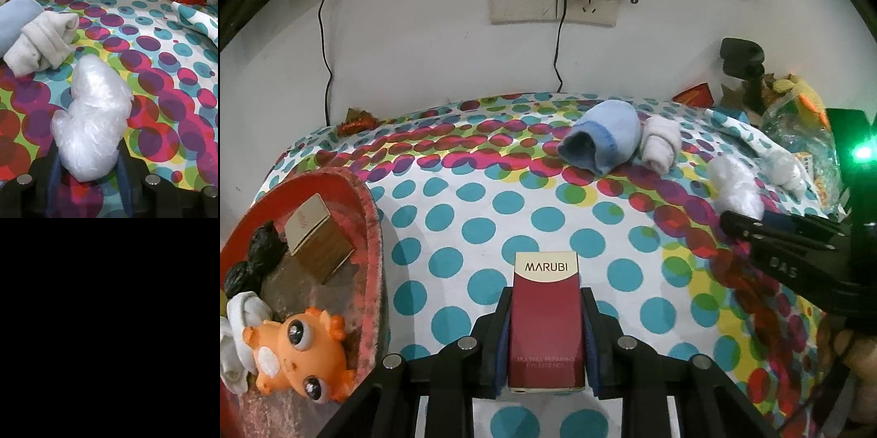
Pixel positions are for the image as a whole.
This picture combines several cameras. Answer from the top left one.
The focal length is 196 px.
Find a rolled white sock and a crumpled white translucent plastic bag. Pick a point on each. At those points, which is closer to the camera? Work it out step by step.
Rolled white sock: pixel (43, 46), depth ≈ 15.0 cm
Crumpled white translucent plastic bag: pixel (94, 121), depth ≈ 10.2 cm
Depths: 10.2 < 15.0
Closer to the camera: crumpled white translucent plastic bag
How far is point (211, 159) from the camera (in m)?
0.120
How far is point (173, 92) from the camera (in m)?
0.161
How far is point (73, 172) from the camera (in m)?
0.099
